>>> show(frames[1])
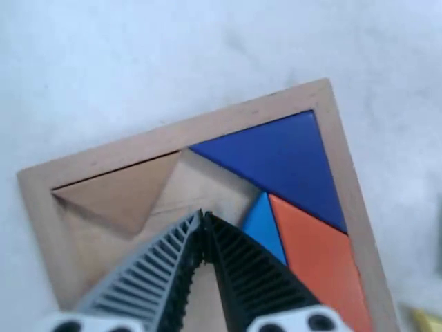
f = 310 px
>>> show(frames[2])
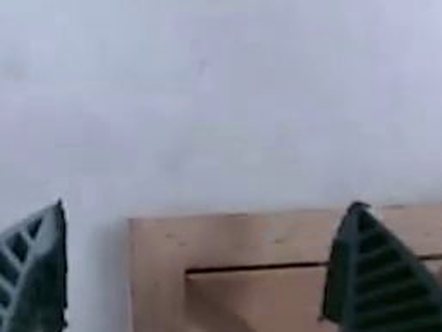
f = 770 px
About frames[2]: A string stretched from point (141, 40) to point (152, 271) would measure 5 cm.
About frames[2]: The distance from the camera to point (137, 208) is 15 cm.
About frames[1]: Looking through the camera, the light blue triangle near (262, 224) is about 12 cm away.
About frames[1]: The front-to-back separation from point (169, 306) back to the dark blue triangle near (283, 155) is 3 cm.
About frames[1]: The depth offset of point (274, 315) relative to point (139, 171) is -4 cm.
